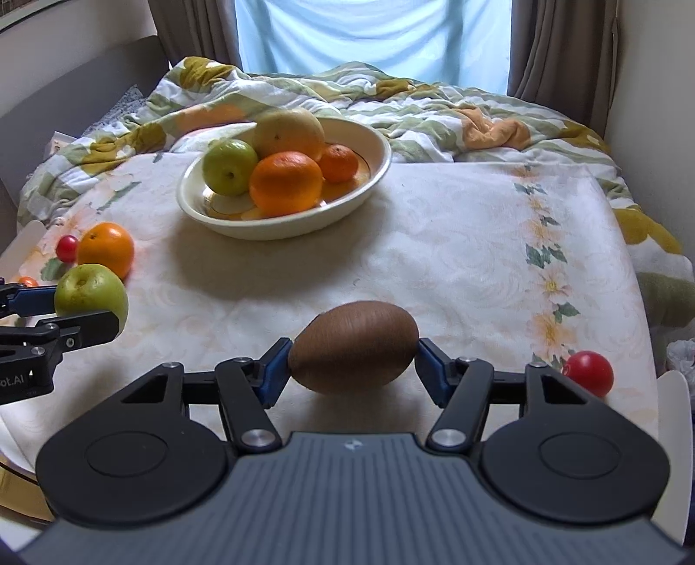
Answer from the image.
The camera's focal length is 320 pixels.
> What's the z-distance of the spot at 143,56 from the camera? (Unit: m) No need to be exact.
Estimated at 1.07 m.
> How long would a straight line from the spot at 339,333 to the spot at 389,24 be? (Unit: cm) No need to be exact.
That's roughly 144 cm.
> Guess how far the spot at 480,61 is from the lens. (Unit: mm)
Close to 1091 mm.
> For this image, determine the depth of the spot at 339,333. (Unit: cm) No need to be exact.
Somewhere near 11 cm.
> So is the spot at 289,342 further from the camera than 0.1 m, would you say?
Yes
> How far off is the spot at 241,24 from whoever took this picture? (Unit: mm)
It's about 1157 mm away.
